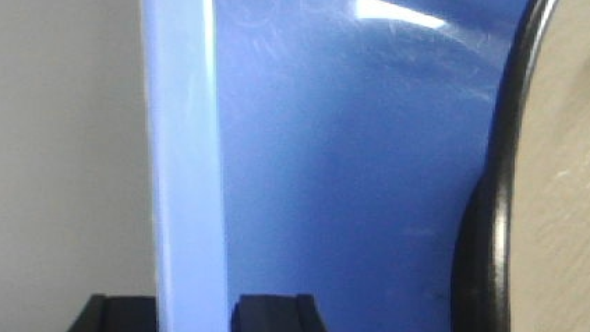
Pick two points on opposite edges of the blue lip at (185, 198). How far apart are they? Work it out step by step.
True span ≈ 1.1 cm
Opposite edges: (154, 200), (222, 197)
Span in the image = sqrt((222 - 154)^2 + (200 - 197)^2) = 68 px
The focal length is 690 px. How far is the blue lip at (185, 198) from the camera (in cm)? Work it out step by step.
Depth = focal length * true span / span in the image = 690 * 1.1 / 68 = 11.2 cm
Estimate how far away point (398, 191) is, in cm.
22.1
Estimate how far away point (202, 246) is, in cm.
11.0
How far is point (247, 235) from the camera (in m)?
0.190
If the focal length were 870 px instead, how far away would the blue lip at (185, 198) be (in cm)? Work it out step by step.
Depth = focal length * true span / span in the image = 870 * 1.1 / 68 = 14.1 cm
